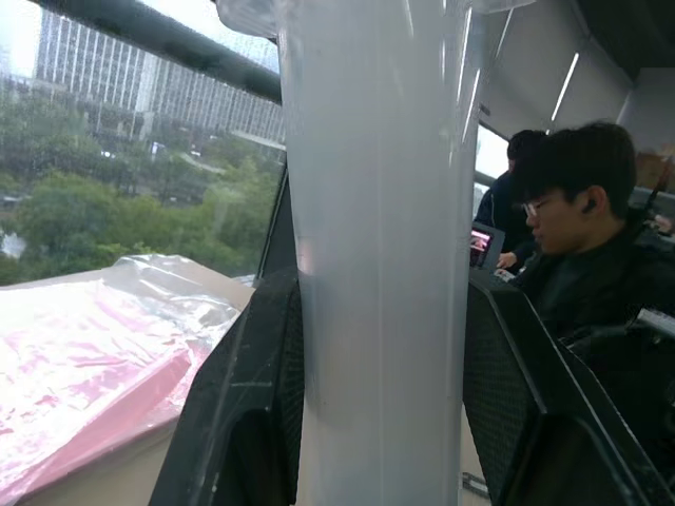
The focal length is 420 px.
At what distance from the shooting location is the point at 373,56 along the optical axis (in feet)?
0.213

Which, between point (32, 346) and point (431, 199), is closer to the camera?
point (431, 199)

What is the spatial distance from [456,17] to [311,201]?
0.037 m

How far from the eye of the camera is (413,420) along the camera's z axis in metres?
0.081

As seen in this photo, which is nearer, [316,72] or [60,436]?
[316,72]

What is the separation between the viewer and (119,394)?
0.370 metres

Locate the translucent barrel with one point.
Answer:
[382, 265]

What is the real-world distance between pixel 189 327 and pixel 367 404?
45.6 cm

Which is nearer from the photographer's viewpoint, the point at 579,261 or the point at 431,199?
the point at 431,199

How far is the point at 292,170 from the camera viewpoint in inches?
3.04

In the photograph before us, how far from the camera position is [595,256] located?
86.8 centimetres

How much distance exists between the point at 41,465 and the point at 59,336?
0.181m

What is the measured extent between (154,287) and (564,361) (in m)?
0.555

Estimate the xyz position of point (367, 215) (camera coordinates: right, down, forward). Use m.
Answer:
(0.005, -0.006, 0.071)

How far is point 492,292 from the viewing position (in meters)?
0.072

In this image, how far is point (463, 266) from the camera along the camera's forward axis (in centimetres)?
7.4

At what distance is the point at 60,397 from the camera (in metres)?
0.348

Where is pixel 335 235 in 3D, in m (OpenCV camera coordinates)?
(0.000, -0.003, 0.074)
